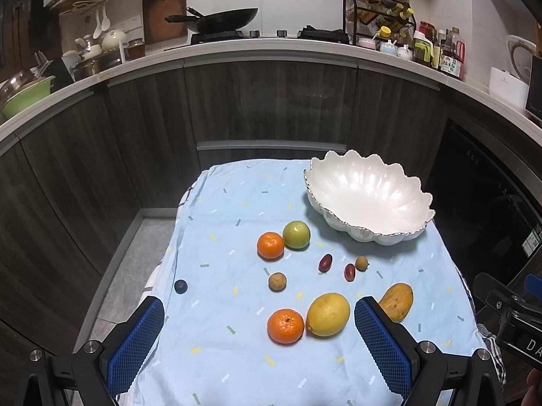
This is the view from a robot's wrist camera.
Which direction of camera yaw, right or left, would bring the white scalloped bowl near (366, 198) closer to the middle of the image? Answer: right
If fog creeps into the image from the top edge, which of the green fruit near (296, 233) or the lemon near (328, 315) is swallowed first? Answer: the green fruit
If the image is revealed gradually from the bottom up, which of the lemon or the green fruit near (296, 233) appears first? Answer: the lemon
